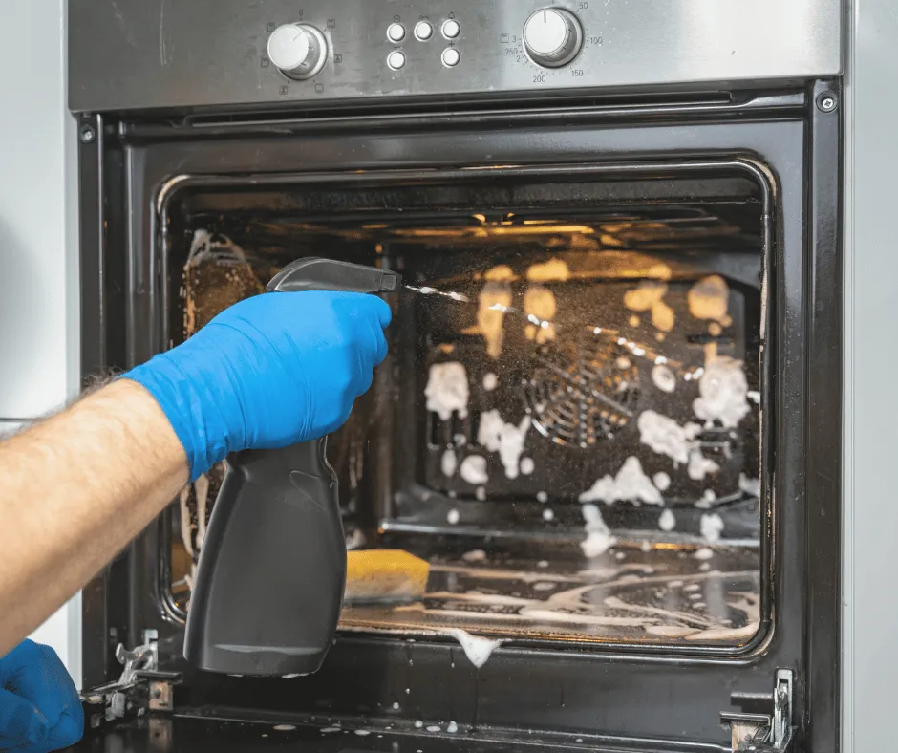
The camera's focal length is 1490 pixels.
Looking at this photo, what's the depth of the temperature dial at (297,51), in centimeters? Answer in JSON.
=> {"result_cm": 101.5}
Is the yellow sponge more remote from the camera than the spray bottle nozzle? Answer in JSON.
=> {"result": true}
How far away does the surface at (818,145) sit from the point where this was shot, in centimeters? Answer in JSON.
=> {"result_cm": 97.9}
Say how far the spray bottle nozzle at (333,277) is from the yellow sponge at (384,575). Give it in centimeters. Answer in JSON.
=> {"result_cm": 29.4}
Compute the depth of the blue nitrile glove at (268,373) in camera coordinates. Give it in centimeters. Answer in JSON.
=> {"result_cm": 91.4}
How far back from the lens is the surface at (230,386), in centimeters? Answer in JSON.
=> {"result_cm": 89.8}
Say the depth of the surface at (103,188). Give it in centimeters. Answer in JSON.
=> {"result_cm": 109.3}
Estimate, in the real 3D scene, the distance from the temperature dial at (297,51) to the blue nitrile glove at (268,373). Give it in centimeters. Answer in JSON.
=> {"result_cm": 24.2}
